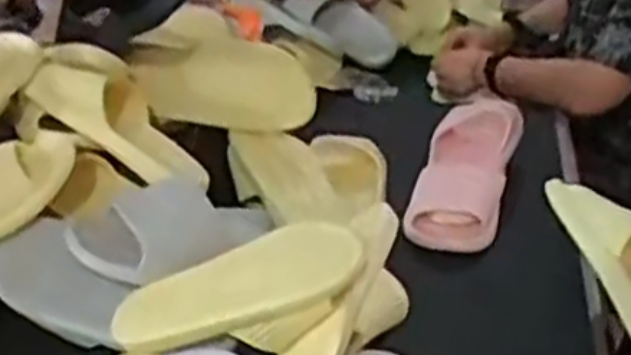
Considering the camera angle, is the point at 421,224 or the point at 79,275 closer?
the point at 79,275

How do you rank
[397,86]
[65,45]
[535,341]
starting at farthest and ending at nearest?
[397,86] → [65,45] → [535,341]

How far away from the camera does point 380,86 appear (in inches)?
71.17

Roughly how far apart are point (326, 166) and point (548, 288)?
1.004 feet

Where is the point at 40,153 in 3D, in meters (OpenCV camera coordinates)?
(-0.298, -0.026, 1.062)

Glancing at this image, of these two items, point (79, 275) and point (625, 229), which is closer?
point (625, 229)

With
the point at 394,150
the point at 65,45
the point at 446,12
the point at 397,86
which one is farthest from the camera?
the point at 446,12

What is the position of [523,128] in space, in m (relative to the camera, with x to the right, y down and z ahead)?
(0.273, -0.064, 1.266)

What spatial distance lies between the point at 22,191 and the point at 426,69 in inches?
39.08

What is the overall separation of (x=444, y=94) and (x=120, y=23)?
824mm

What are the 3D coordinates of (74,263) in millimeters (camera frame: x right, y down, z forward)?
(-235, 84, 950)

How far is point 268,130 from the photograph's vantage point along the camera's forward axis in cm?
122.9

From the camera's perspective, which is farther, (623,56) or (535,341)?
(623,56)

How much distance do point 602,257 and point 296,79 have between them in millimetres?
503

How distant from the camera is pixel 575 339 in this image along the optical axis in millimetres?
1079

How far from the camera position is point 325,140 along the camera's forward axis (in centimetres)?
127.5

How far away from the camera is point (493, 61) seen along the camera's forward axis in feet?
5.25

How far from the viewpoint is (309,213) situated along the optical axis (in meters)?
1.15

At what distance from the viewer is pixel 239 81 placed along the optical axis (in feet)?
3.96

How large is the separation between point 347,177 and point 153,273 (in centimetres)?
33.7

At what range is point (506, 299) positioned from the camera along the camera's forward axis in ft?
3.60

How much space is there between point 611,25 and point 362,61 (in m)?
0.67

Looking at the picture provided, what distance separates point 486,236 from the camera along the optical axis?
1.11 m
